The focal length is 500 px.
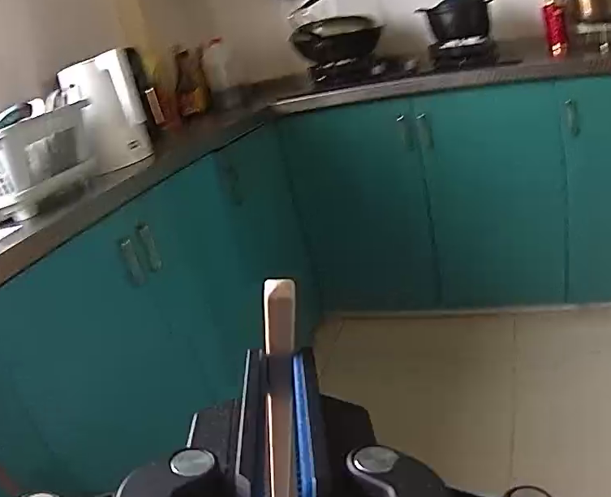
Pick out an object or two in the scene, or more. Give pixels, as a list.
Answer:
- pale beige chopstick (278, 442)

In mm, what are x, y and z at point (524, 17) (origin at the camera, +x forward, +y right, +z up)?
(1553, 804, 828)

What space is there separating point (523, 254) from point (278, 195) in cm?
78.0

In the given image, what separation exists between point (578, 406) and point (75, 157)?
4.316 feet

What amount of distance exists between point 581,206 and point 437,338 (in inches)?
23.68

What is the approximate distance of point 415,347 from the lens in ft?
4.954

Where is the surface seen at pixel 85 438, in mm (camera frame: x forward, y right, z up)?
(782, -386, -340)

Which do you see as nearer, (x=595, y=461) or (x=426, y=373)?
(x=595, y=461)

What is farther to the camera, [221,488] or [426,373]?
[426,373]

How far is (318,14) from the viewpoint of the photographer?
1.783 metres

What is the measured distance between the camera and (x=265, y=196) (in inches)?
56.75

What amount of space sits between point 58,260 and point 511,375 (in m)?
1.167

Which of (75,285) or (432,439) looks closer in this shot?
(75,285)

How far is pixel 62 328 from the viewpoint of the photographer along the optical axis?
764 millimetres

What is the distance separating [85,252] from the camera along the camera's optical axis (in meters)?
0.822

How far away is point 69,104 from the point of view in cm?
84.7

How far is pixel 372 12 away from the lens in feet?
5.653

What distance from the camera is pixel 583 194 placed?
1.294 meters
